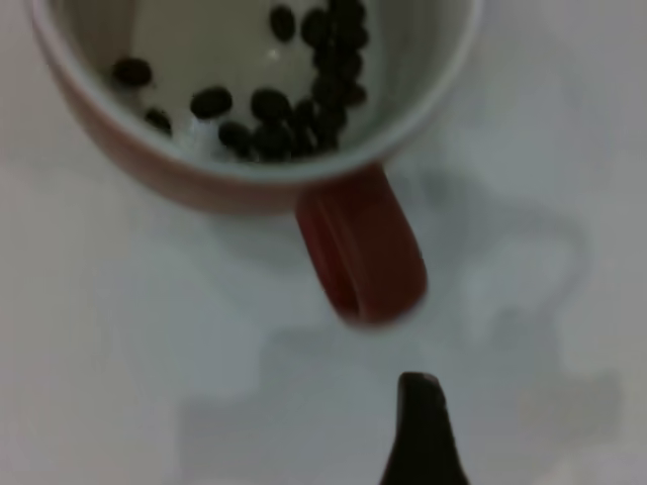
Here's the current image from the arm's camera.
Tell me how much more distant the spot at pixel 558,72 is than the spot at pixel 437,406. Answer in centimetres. about 12.1cm
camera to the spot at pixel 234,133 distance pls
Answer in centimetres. about 21.2cm
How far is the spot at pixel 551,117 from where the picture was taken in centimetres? about 23.0cm
